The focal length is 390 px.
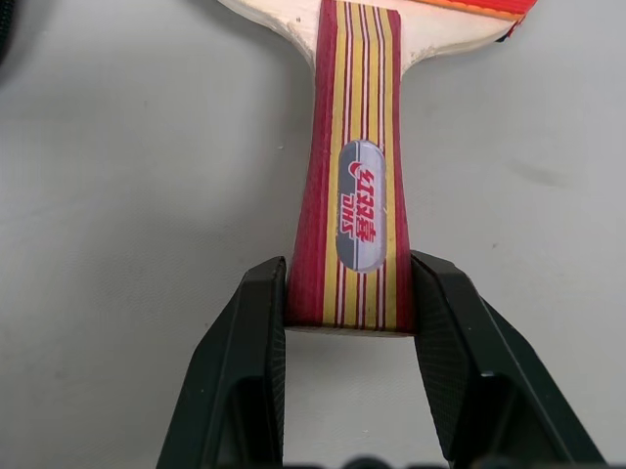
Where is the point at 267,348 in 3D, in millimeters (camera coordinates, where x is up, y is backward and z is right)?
(-19, -65, -7)

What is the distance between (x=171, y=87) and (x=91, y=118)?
0.030 meters

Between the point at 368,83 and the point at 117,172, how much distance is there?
87mm

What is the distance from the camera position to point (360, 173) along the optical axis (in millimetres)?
94

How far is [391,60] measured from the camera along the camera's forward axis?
0.110m

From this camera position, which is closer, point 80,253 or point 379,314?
point 379,314

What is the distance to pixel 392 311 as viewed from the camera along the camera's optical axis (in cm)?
8.3

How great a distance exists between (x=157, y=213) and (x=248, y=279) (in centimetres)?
6.5

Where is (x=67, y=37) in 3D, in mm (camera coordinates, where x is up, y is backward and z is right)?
(71, -137, -87)

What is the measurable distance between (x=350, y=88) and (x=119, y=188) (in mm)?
83

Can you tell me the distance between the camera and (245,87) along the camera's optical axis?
14.2 cm

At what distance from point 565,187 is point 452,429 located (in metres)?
0.130

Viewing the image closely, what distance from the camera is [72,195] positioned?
12.7 centimetres

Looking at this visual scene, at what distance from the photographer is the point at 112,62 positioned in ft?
0.453

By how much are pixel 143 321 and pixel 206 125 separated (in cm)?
7.0

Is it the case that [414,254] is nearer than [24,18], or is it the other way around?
[414,254]

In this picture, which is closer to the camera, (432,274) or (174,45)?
(432,274)

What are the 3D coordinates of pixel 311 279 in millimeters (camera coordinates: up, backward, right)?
(-10, -83, 1)

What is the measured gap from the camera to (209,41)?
5.68 inches

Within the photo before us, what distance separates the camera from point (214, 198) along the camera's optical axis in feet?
0.435

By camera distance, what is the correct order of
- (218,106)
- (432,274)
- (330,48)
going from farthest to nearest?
(218,106) > (330,48) > (432,274)

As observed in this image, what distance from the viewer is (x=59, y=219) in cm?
12.4

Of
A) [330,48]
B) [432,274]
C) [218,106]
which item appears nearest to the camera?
[432,274]
